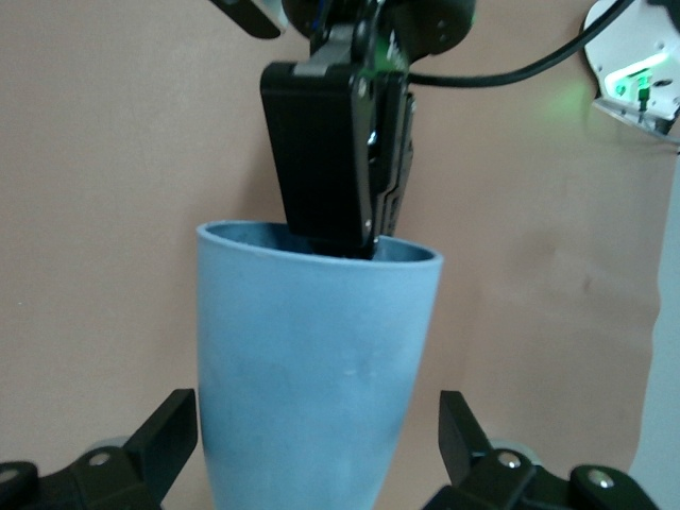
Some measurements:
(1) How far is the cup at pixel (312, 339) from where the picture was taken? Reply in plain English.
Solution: It's roughly 11.5 cm from the lens.
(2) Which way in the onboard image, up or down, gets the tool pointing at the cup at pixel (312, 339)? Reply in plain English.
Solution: Should be up.
